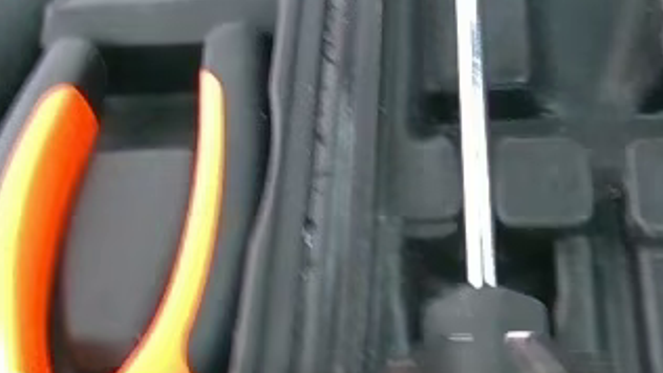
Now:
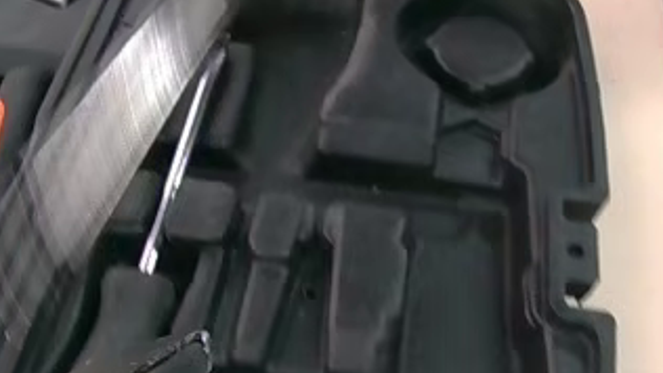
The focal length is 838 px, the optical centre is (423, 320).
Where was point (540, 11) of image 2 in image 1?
out of view
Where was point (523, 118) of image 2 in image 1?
out of view
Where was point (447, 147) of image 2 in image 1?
out of view
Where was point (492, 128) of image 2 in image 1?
out of view
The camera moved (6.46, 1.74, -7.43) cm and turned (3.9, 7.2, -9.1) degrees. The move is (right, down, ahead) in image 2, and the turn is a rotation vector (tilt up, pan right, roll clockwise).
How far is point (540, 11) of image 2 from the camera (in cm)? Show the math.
Same point in image 1: out of view, so can't triangulate
Depth by eye ≈ 28.2 cm
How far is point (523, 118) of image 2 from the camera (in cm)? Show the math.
Same point in image 1: out of view, so can't triangulate
Depth by eye ≈ 25.3 cm
